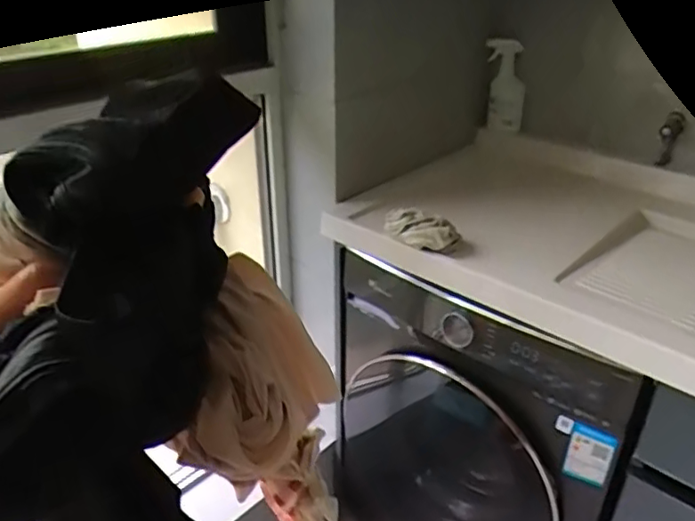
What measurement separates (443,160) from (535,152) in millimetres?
216

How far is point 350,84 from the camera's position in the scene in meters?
1.11

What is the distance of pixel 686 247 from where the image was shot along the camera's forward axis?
109.0 centimetres

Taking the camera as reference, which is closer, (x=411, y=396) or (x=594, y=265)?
(x=594, y=265)

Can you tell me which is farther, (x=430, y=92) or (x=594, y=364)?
(x=430, y=92)

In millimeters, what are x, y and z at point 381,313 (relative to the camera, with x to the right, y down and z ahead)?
(68, 106, 1195)

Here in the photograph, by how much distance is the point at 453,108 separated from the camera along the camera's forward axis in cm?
138.4

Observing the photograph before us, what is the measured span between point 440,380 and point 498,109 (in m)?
0.68

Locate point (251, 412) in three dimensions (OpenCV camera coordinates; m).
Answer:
(-0.047, 0.074, 0.291)

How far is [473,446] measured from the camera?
4.625 ft

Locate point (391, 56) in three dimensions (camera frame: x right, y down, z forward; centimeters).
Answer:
(8.7, -40.8, 118.8)

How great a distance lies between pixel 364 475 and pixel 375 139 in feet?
2.69

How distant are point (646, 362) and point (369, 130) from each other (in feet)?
2.20

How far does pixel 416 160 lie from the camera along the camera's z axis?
4.479ft

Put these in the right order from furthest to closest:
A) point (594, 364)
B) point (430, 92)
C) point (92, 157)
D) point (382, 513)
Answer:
point (382, 513), point (430, 92), point (594, 364), point (92, 157)

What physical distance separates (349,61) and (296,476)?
878 mm

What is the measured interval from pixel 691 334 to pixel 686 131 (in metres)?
0.55

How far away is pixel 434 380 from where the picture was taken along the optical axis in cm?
149.1

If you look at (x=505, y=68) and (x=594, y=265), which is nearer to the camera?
(x=594, y=265)

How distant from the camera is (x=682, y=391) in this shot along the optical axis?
83.5cm

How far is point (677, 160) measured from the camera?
1220mm

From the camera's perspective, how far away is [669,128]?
3.955 ft

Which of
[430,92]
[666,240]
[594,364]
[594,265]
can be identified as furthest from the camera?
[430,92]
